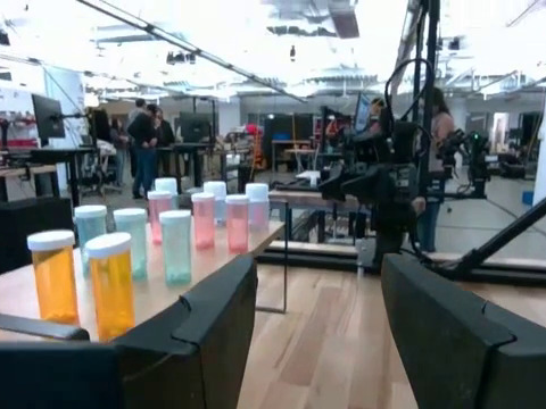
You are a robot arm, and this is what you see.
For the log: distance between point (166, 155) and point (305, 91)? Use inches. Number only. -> 83.1
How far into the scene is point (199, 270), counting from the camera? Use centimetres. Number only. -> 35.2
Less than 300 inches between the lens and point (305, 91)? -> Yes
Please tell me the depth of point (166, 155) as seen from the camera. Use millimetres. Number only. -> 5092
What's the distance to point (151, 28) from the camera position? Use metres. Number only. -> 4.998
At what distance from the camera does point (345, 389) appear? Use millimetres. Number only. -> 395
